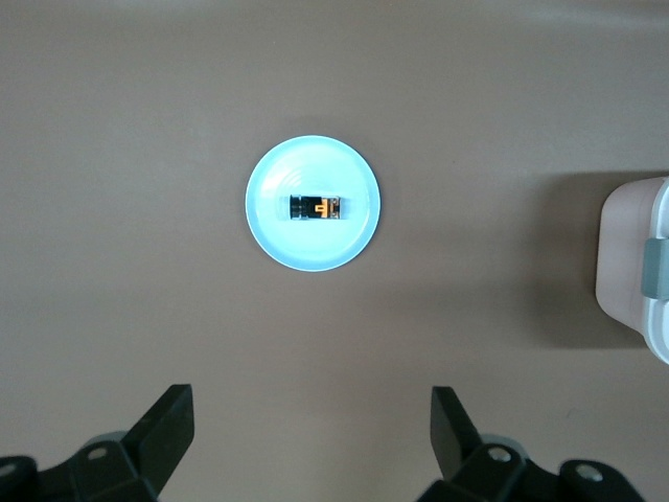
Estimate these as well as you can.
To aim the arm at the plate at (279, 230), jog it 7.3 centimeters to the left and 6.1 centimeters up.
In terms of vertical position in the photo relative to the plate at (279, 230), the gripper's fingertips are further down.
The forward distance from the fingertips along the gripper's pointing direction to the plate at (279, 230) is 41.9 centimeters.
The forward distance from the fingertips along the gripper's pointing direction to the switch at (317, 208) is 38.4 centimeters.
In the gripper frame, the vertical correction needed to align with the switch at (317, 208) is 9.1 centimeters up.
